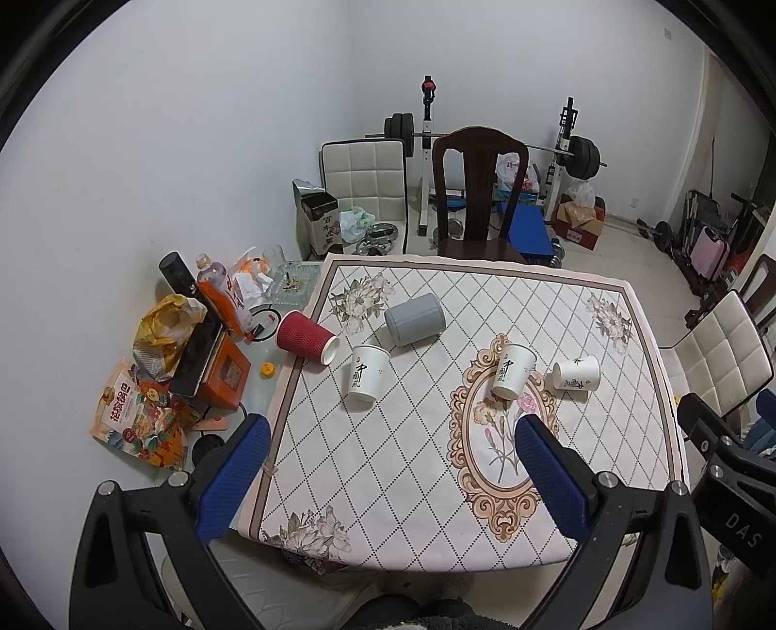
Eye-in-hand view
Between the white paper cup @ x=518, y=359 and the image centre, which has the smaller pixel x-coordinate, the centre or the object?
The centre
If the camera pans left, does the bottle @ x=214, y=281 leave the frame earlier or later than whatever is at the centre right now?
Later
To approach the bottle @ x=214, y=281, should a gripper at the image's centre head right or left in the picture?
Left
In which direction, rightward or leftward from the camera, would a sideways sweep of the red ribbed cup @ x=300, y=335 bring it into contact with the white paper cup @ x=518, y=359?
Rightward
